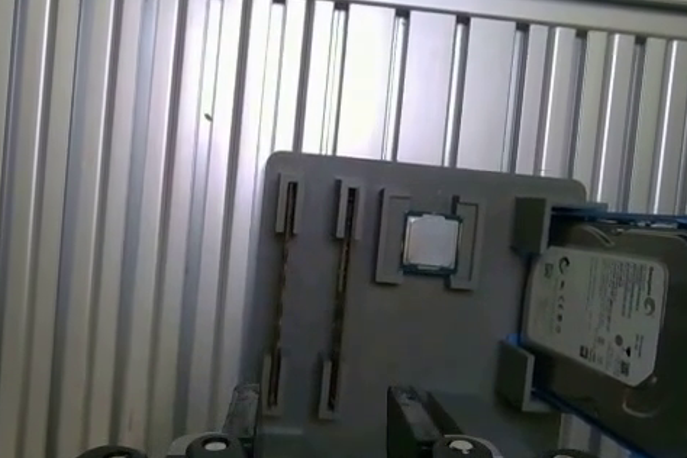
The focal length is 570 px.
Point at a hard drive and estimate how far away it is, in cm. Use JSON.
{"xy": [635, 339], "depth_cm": 25.9}
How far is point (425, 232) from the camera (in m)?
0.349
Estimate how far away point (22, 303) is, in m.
0.358
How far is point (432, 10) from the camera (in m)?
0.363
